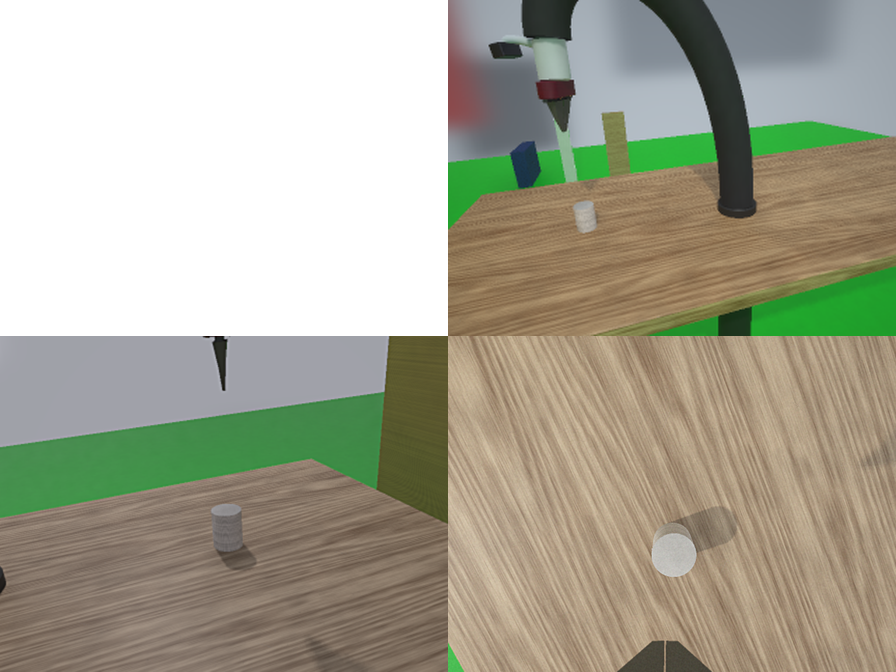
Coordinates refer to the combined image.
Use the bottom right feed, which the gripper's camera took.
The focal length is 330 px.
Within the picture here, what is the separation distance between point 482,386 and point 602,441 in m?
0.134

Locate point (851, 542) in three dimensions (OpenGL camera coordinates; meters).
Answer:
(0.203, -0.044, -0.367)

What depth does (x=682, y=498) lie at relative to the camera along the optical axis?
356 millimetres

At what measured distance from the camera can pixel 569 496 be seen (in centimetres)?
35.2

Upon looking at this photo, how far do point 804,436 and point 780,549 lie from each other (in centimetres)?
12.7

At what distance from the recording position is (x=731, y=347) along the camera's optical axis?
0.337 metres

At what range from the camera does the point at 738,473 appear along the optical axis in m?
0.354

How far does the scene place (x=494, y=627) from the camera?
0.369m

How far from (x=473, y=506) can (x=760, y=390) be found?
33.1 centimetres

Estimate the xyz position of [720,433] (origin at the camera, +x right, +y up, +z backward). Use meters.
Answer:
(0.052, 0.075, -0.348)

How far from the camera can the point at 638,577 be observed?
36.6cm

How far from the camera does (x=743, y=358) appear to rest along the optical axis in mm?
339

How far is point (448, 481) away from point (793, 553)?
0.384 meters

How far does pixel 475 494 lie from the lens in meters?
0.349

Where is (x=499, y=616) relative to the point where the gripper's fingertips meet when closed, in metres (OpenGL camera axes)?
(-0.192, -0.064, -0.222)

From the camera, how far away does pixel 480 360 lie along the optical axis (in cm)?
33.2

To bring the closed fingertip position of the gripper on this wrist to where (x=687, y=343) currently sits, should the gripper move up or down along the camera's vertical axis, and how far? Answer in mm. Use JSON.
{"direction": "up", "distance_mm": 228}

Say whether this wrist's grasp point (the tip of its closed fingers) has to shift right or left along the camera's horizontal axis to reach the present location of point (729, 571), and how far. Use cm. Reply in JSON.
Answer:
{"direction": "right", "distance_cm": 6.7}

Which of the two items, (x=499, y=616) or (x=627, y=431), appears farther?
(x=499, y=616)

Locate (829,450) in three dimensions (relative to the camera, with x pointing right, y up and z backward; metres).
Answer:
(0.171, 0.057, -0.353)

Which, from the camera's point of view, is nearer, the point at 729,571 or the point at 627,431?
the point at 627,431

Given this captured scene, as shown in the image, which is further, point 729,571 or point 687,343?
point 729,571

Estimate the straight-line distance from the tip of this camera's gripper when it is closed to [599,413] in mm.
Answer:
263

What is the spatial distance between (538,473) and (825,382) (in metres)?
0.319

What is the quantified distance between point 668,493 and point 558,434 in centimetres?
13.2
